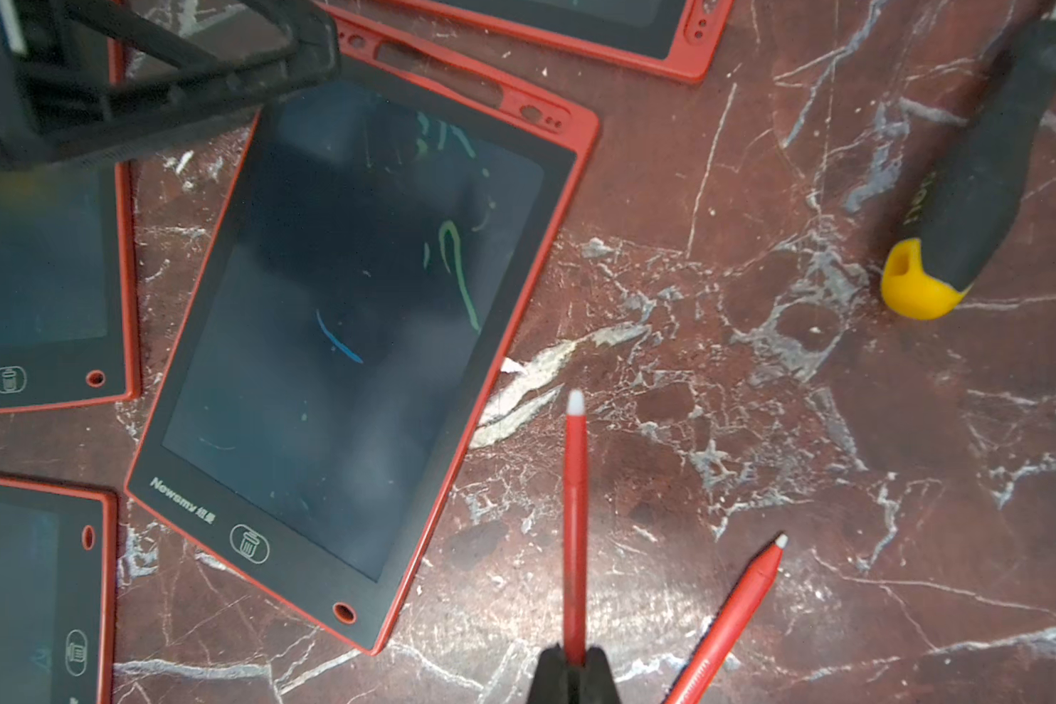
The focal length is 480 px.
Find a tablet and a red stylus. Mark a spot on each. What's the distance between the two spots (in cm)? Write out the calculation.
Tablet: at (403, 190), depth: about 19.7 cm
Red stylus: at (754, 585), depth: about 17.2 cm
Difference across the image: about 19.5 cm
Depth difference = 19.7 - 17.2 = 2.5 cm
Distance = sqrt(difference across the image^2 + depth difference^2) = sqrt(19.5^2 + 2.5^2) = 19.7 cm
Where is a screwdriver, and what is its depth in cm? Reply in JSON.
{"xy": [963, 208], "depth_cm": 14.0}
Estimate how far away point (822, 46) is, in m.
0.170
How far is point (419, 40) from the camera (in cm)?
19.7
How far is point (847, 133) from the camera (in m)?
0.169
